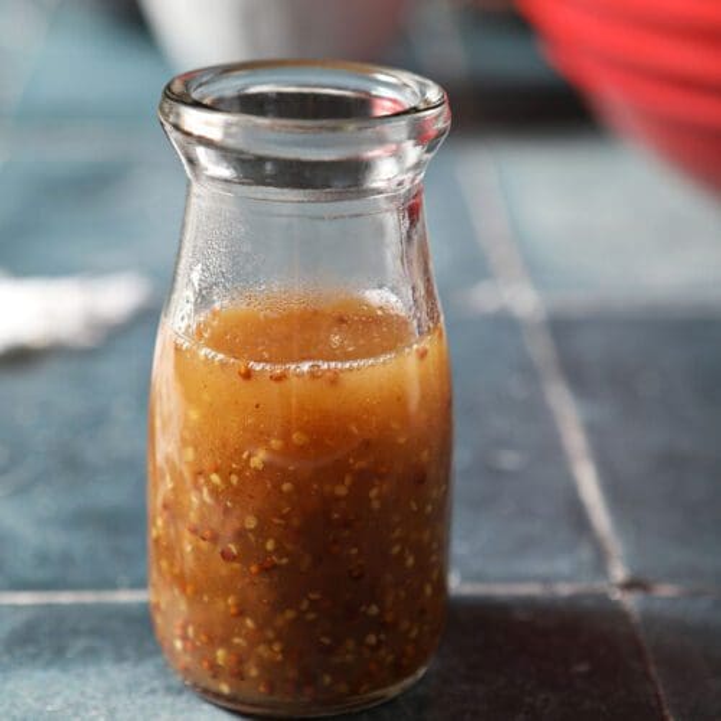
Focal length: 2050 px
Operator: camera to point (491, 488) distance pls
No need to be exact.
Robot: That's 56 cm.
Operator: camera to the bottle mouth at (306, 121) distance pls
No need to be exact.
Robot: That's 40 cm.
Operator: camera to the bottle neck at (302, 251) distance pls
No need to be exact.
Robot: That's 43 cm.
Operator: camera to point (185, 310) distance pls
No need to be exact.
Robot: That's 44 cm.
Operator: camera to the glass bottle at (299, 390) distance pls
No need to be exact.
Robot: That's 42 cm.
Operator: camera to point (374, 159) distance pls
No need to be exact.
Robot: That's 41 cm.
